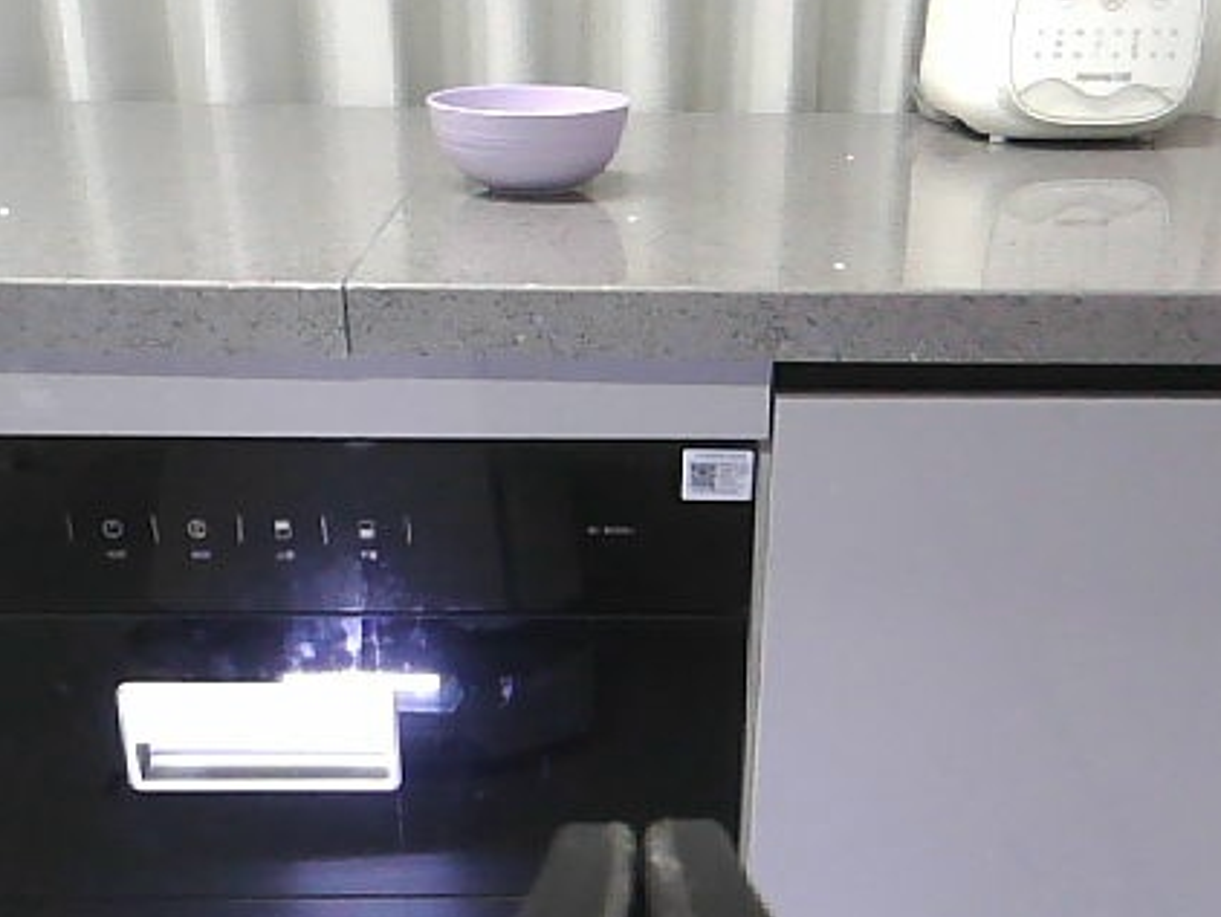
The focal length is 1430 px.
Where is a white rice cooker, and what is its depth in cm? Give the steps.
Location: (1069, 30)
Endpoints: (924, 33), (1205, 33)
Span in the image = 1205 - 924 = 281 px
True span: about 22.7 cm
Distance = focal length * true span / span in the image = 1430 * 22.7 / 281 = 115.5 cm
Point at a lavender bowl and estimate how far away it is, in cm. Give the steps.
Location: (528, 140)
Endpoints: (438, 141), (620, 141)
Span in the image = 620 - 438 = 182 px
True span: about 11.8 cm
Distance = focal length * true span / span in the image = 1430 * 11.8 / 182 = 92.7 cm
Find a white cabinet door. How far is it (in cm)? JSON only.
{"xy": [1135, 791], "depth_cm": 89.5}
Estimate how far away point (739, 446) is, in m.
0.796
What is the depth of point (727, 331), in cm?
75.3
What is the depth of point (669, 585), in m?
0.832
